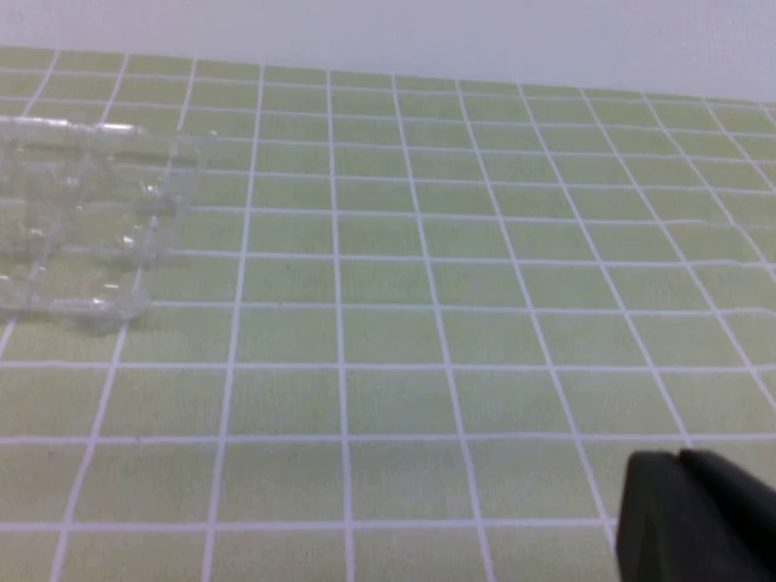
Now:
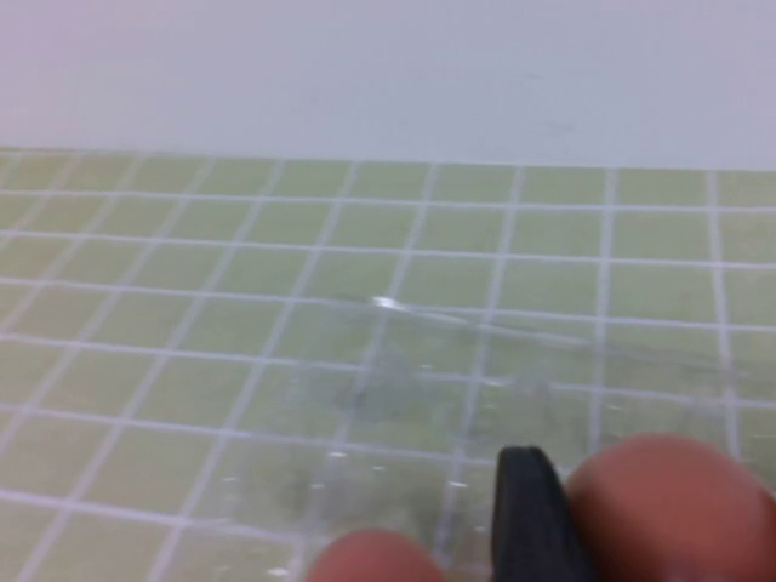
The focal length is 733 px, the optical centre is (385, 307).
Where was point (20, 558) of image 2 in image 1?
out of view
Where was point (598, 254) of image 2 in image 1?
[37, 80]
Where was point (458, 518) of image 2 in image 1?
out of view
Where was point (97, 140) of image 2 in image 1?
out of view
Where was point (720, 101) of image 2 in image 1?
out of view
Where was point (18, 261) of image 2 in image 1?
out of view
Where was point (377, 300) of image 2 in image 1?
out of view
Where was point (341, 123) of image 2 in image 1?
out of view
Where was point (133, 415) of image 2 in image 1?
out of view
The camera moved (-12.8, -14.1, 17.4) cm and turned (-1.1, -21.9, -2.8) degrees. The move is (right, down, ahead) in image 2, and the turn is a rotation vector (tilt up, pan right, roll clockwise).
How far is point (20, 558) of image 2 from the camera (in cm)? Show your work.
Same point in image 1: out of view, so can't triangulate
Estimated depth ≈ 27.6 cm
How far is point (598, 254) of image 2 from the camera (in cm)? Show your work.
Same point in image 1: (37, 80)
Lens distortion: small
With the camera's turn undone = (37, 80) rotated by (1.1, 21.9, 2.8) degrees = (350, 77)
Disparity in x = 350 − 598 = -248 px
Pixels from centre = 350 − 385 = -35 px
Depth = (focal length × move right − pixels from centre × move ahead) ÷ disparity = (733 × (-12.8) − (-35) × 17.4) ÷ (-248) = (-9382.4 − (-609)) ÷ (-248) = -8773.4 ÷ (-248) = 35.4 cm
